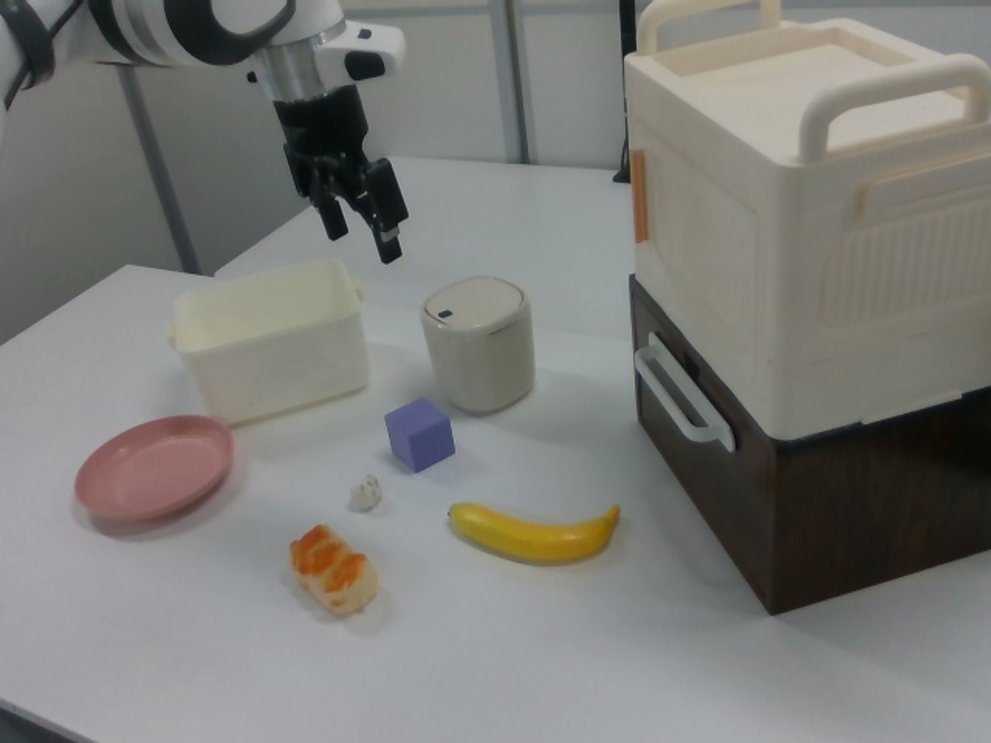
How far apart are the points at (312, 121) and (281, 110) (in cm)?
3.1
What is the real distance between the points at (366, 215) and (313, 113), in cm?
10.4
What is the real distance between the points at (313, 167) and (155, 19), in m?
0.219
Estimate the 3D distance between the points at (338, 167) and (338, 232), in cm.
11.0
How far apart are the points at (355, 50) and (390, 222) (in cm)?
15.0
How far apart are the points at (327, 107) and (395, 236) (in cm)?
13.3
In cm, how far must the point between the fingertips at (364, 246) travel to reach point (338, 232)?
4.4
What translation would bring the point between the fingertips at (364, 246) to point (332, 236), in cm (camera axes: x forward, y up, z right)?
2.2, 1.4, -3.6
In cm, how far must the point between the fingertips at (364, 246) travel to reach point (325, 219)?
5.1
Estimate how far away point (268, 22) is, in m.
0.714
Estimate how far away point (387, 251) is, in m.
0.885
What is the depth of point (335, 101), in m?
0.813
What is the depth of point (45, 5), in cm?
70.3
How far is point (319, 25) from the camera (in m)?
0.773
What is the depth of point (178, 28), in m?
0.679
